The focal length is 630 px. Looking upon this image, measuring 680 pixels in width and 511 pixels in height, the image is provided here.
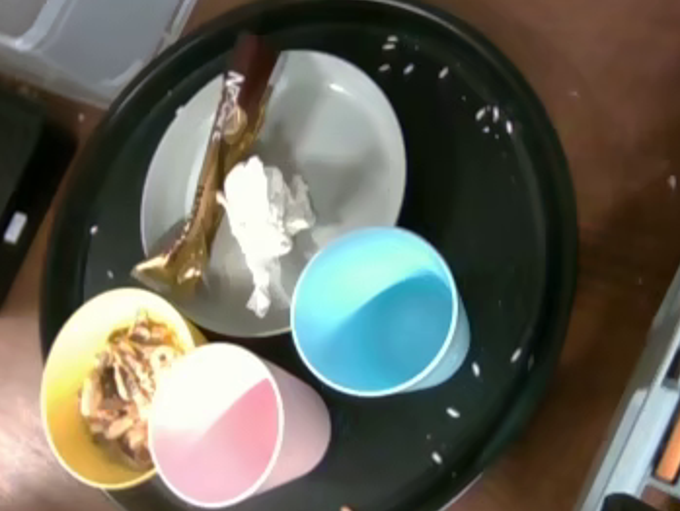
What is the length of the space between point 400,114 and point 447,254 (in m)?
0.10

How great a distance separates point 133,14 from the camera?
1.502ft

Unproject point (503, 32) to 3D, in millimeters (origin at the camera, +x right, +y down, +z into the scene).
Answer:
(97, -134, 397)

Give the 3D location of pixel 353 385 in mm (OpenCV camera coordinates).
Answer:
(6, 58, 281)

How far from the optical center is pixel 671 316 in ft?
0.84

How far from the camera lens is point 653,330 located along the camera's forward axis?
304 millimetres

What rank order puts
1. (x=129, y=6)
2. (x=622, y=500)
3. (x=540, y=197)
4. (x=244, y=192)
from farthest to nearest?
(x=129, y=6) → (x=244, y=192) → (x=540, y=197) → (x=622, y=500)

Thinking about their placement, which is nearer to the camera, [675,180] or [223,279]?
[675,180]

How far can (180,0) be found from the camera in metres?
0.49

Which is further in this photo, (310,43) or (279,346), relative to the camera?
(310,43)

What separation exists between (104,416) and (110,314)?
0.217 feet

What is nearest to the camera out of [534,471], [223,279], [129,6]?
[534,471]

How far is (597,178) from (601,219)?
0.02 m

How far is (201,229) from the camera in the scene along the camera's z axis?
0.40 meters

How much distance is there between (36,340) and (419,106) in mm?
334

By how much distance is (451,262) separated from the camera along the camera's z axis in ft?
1.20

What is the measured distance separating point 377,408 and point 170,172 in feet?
0.72

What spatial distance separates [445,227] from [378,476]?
0.15 m

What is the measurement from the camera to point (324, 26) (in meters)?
0.44

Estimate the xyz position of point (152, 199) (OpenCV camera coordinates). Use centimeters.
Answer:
(-13.1, -3.9, 43.7)

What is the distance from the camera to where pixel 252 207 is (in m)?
0.38

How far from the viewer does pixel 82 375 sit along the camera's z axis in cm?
41.1

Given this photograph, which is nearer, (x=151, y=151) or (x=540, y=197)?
(x=540, y=197)
